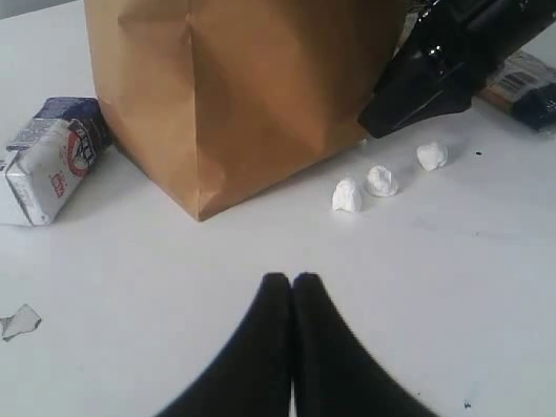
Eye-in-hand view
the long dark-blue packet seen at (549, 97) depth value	18.0 in
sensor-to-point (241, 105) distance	12.5 in
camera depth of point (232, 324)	12.0 in
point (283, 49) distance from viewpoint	12.0 in
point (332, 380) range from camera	3.0 in
